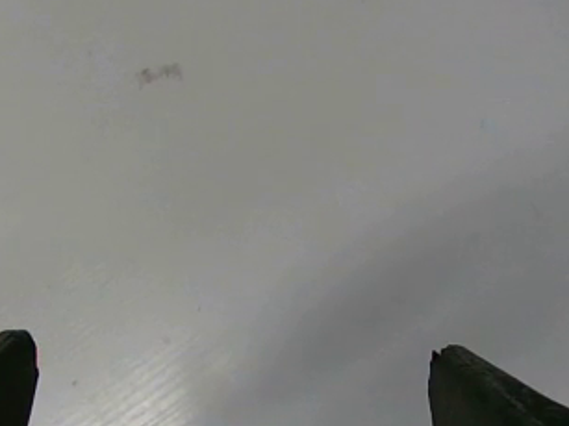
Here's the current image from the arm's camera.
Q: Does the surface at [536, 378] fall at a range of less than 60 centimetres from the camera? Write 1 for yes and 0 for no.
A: 1
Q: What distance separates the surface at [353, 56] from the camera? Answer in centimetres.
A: I'd say 43.1 centimetres.
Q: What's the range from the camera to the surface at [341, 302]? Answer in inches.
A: 15.8 inches or so.
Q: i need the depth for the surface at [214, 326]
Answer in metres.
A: 0.395 metres.
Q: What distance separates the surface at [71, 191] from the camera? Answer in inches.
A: Depth: 16.1 inches.
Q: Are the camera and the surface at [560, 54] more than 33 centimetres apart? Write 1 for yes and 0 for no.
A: 1
